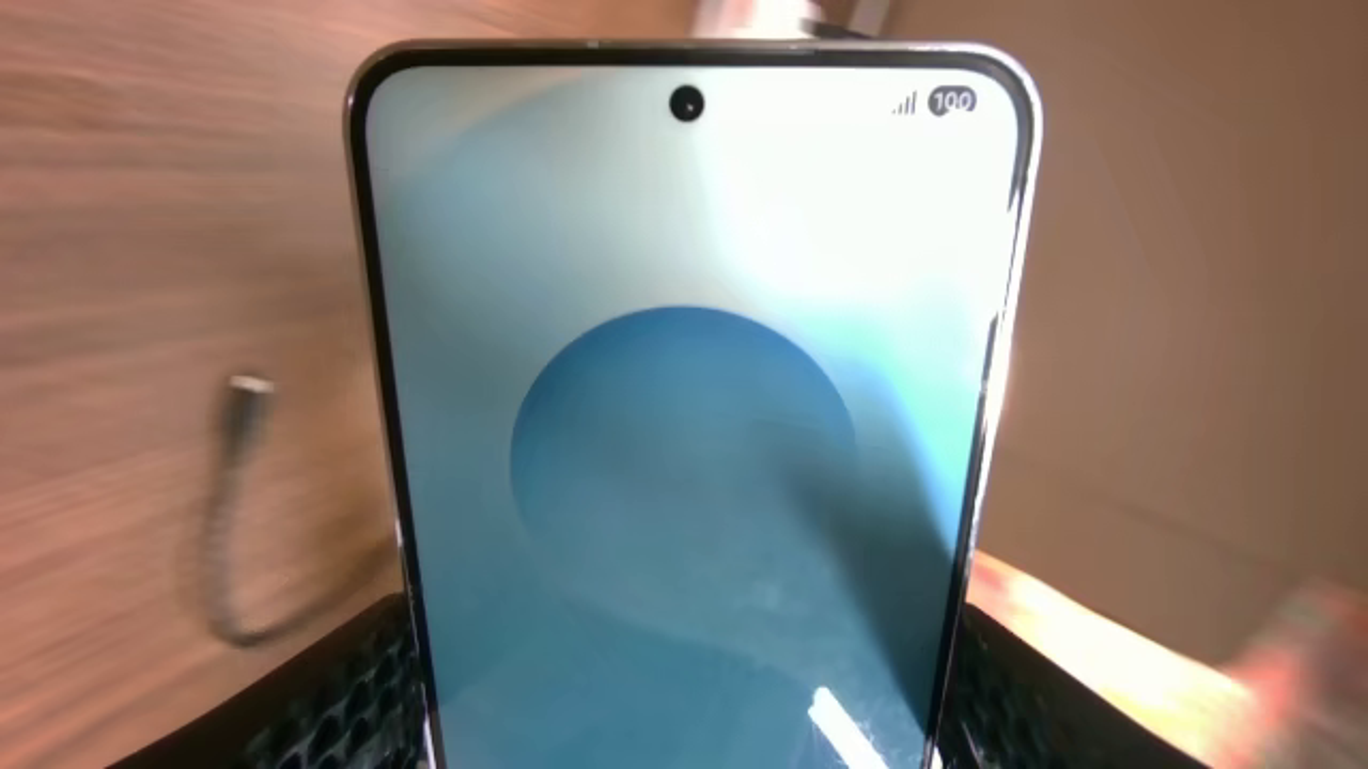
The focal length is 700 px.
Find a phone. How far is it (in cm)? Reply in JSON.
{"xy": [695, 227], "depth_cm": 7.5}
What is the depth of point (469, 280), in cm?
7.7
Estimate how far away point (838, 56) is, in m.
0.07
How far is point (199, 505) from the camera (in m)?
0.30
